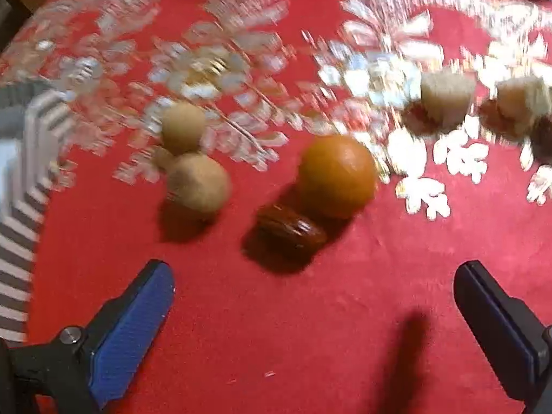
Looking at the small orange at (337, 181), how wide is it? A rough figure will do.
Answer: I'd say 3 cm.
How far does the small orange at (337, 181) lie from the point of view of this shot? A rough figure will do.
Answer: About 12 cm from the camera.
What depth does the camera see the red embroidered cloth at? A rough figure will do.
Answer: Close to 11 cm.
